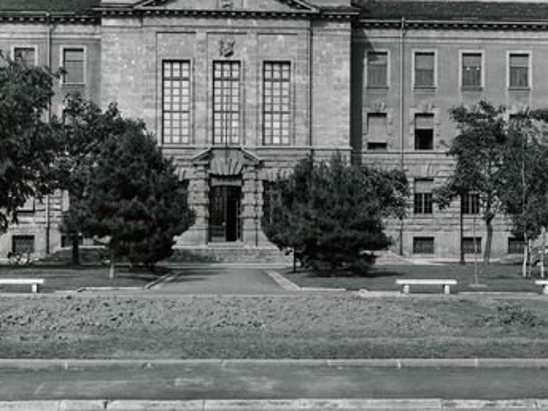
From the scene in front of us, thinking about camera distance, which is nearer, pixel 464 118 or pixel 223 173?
pixel 464 118

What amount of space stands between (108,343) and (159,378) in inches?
121

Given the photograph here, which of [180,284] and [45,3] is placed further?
[45,3]

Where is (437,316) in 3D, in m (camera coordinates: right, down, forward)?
(3.74, 2.54, 21.62)

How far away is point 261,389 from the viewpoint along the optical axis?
12670mm

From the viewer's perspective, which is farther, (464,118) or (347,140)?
(347,140)

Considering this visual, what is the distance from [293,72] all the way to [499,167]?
18006mm

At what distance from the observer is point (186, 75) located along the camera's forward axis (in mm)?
54258

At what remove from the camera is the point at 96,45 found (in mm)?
55948

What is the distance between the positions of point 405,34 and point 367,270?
26.0 m

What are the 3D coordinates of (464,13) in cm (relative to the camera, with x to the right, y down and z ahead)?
(1225, -1243, 5951)

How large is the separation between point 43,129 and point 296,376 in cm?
2398

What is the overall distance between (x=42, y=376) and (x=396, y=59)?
1877 inches

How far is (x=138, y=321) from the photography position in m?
19.7

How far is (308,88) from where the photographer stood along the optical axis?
55.0 metres

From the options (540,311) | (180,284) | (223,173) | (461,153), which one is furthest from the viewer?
(223,173)

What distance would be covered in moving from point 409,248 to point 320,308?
34556 mm

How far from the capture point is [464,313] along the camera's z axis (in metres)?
22.4

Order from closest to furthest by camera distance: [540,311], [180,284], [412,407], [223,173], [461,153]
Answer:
[412,407]
[540,311]
[180,284]
[461,153]
[223,173]

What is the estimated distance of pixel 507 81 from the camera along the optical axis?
194 feet

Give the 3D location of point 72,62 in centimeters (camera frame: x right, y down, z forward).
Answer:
(-1260, -893, 5589)

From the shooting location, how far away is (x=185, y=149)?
2116 inches

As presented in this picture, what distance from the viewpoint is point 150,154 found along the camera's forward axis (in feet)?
116
